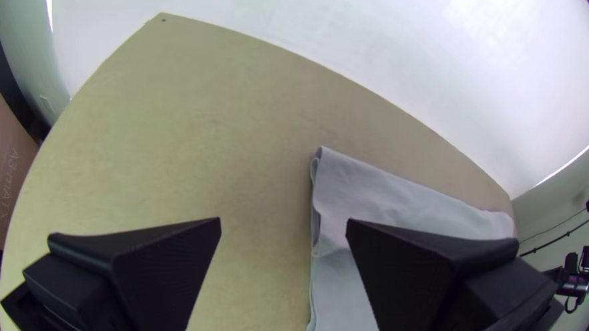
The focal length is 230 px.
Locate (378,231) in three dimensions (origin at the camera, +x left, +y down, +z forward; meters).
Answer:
(-0.032, 0.025, 0.080)

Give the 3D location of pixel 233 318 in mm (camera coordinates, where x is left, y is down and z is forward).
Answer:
(49, 128, 157)

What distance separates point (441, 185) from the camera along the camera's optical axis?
14.49 inches

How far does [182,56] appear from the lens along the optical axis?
0.26 meters

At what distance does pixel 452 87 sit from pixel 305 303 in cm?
47.4

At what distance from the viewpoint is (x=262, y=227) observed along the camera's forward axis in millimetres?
206

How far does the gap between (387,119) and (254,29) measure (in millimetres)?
278

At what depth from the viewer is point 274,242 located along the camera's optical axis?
203mm

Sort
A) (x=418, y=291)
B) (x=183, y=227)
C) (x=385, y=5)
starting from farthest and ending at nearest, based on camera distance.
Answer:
(x=385, y=5) → (x=183, y=227) → (x=418, y=291)

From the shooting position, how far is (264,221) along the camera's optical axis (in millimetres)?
209

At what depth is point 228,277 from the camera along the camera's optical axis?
0.17m

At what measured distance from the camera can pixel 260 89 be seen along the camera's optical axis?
28.2 centimetres

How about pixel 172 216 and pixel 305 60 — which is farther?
pixel 305 60

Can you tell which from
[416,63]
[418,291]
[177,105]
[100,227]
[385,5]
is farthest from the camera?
[416,63]

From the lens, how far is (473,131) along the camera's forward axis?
1.525 feet

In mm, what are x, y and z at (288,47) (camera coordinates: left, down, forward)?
(8, -207, 365)

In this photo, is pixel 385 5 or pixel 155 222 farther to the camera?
pixel 385 5

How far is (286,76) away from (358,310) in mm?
313

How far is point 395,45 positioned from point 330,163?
10.07 inches

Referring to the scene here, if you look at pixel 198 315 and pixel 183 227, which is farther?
pixel 198 315

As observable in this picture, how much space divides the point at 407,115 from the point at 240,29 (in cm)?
35.3

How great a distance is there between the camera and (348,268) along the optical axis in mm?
220

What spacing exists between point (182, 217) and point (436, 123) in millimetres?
536
